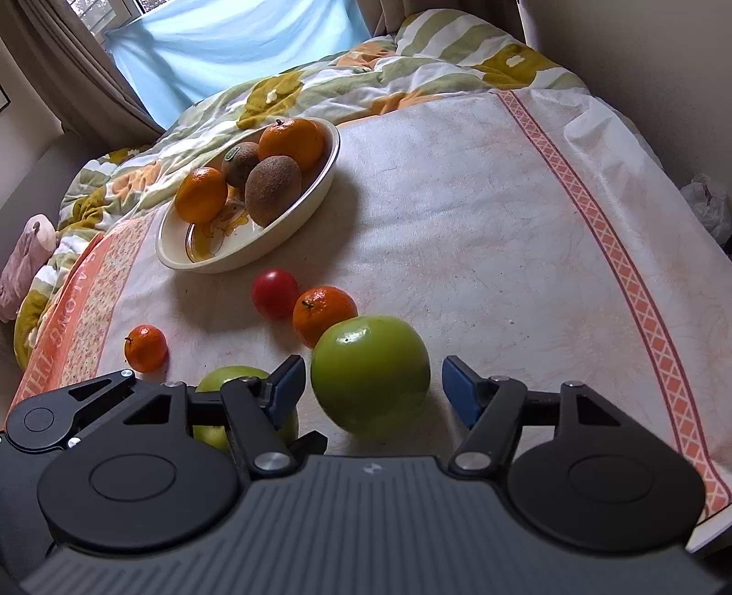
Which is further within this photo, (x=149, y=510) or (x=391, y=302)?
(x=391, y=302)

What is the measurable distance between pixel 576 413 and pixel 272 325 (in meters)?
0.194

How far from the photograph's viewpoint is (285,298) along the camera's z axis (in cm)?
20.9

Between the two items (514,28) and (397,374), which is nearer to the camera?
(397,374)

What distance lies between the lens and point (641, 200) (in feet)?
0.514

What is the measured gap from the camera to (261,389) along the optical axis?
100mm

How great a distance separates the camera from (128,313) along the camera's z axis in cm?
29.2

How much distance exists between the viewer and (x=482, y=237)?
0.209 m

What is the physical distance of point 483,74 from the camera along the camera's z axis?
26.37 inches

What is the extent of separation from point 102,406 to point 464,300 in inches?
7.95

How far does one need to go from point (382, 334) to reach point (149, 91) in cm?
186.9

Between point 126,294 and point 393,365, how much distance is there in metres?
0.343

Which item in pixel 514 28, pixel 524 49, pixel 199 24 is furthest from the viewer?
pixel 199 24

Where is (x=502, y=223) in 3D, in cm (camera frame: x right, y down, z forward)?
(8.7, -3.9, 21.1)

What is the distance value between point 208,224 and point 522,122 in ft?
1.040

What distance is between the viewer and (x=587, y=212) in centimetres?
19.3

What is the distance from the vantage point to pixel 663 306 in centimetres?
13.9

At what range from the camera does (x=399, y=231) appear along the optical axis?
23.4 centimetres

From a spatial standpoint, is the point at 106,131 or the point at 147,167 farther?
the point at 106,131

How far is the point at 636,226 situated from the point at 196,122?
138.5 cm

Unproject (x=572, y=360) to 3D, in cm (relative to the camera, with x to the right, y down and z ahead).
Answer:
(10.2, 3.9, 14.8)

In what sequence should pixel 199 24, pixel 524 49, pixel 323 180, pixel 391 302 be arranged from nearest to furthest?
pixel 391 302, pixel 323 180, pixel 524 49, pixel 199 24

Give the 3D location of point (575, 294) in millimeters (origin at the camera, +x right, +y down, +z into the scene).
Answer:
(115, 6, 167)
